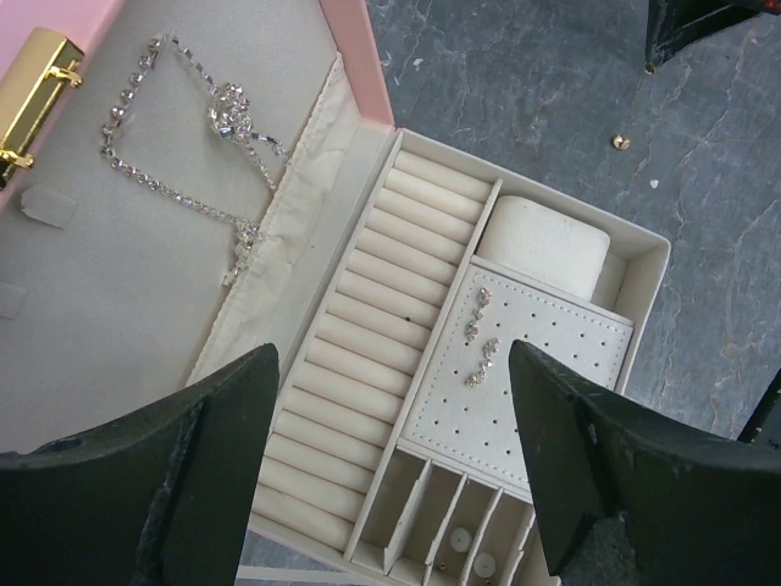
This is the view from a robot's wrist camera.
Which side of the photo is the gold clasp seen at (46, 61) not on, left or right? right
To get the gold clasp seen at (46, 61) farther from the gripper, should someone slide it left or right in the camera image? left
